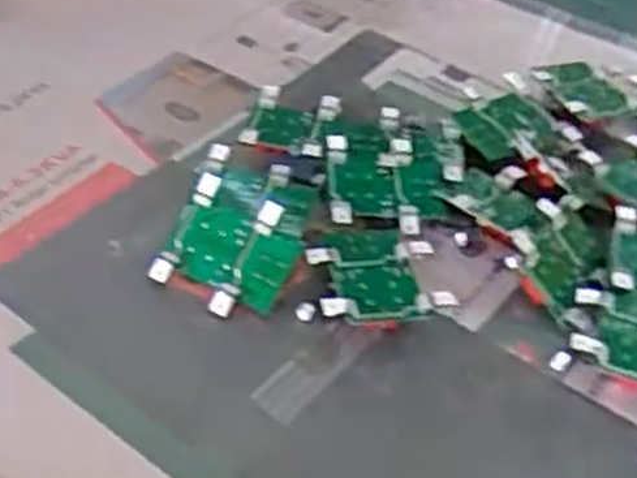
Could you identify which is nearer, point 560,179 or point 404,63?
point 560,179

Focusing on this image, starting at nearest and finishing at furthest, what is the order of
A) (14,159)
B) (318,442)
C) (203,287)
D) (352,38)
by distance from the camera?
(318,442), (203,287), (14,159), (352,38)

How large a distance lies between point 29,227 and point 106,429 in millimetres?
235

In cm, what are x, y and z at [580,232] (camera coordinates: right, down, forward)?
(24.0, -0.6, 92.2)

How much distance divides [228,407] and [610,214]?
418 millimetres

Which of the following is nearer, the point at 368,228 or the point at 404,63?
the point at 368,228

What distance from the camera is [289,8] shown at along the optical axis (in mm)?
1211

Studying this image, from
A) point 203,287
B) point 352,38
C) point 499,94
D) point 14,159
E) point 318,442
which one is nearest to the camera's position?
point 318,442

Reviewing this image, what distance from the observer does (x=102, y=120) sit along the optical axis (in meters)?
1.01

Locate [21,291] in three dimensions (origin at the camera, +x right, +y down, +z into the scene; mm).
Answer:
(-262, 46, 827)

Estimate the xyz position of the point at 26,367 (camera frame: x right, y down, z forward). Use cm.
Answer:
(-23.9, 10.6, 77.0)

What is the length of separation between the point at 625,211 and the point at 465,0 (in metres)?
0.51

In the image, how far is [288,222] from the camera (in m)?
0.90

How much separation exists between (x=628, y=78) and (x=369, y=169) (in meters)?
0.34

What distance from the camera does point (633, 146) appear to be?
3.473 feet

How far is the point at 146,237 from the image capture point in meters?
0.88

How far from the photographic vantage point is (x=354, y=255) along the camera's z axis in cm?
87.4

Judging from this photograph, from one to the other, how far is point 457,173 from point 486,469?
1.072ft

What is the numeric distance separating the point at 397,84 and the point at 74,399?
21.42 inches

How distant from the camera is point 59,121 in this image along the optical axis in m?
1.00

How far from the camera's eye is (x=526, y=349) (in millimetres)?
847

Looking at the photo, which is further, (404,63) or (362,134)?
(404,63)

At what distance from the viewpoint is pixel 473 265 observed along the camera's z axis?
91.8 cm
